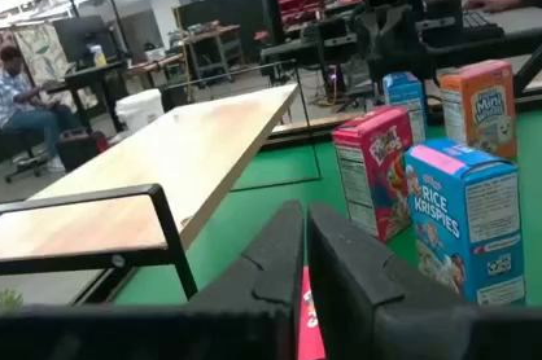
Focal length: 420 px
What lateral offset do the fingertips have to make up to be aligned with the pink-red box located at x=372, y=139? Answer in mm. Format: JSON Use signs: + is right.
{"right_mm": 92}
Relative to the gripper, how far over to the left or right is the blue cereal box located at x=462, y=180? Answer in mm. Format: JSON Count right as positive.
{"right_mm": 116}
From this vantage point, how far off is the blue cereal box located at x=462, y=180? Answer in mm. Format: JSON
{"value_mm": 271}
How far is the pink-red box located at x=372, y=139 beyond where the jaws currently end, along the gripper axis? Answer in mm. Format: JSON
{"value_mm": 286}
